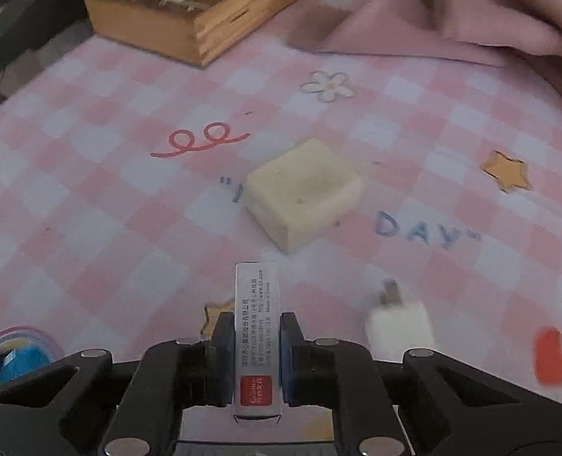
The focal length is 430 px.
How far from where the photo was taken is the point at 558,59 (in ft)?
0.926

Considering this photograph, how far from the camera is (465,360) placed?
0.193 m

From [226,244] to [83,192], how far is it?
10.5cm

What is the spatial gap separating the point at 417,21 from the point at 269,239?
214 millimetres

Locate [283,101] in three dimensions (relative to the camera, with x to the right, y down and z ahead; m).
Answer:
(0.002, -0.088, 0.295)

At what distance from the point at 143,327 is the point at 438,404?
171 millimetres

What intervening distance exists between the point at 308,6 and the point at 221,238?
25.9 centimetres

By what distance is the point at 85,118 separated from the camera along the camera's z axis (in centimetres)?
29.7

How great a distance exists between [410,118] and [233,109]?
0.123 metres

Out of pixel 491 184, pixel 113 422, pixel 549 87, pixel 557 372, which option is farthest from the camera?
pixel 549 87

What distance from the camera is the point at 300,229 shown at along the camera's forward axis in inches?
8.37

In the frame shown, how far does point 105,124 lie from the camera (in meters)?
0.292

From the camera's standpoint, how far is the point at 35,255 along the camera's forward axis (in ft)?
0.764

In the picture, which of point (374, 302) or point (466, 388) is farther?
point (374, 302)

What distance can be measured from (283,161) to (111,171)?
11.9 centimetres

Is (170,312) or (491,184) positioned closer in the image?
(170,312)

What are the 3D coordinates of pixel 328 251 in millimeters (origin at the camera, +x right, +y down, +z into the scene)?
(25, 12, 230)

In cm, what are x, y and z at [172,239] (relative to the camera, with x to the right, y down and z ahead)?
(-6.0, 0.7, 23.6)

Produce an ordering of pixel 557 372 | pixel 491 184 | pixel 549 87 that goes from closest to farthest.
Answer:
pixel 557 372, pixel 491 184, pixel 549 87

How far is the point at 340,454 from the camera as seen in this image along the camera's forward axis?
0.056m

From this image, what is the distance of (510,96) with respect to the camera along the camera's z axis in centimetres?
29.6

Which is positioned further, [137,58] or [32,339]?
[137,58]

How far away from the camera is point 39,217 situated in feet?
0.814
